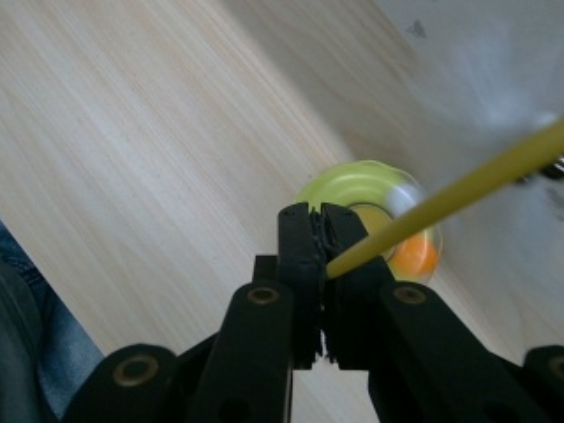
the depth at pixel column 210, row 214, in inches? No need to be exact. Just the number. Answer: 11
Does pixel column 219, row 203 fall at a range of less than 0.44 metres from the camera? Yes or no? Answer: Yes.
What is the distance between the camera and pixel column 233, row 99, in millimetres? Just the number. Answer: 270
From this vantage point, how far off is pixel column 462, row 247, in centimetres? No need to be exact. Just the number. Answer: 26
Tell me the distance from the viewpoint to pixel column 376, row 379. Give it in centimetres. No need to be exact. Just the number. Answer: 8
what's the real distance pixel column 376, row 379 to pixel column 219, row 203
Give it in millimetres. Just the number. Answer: 208
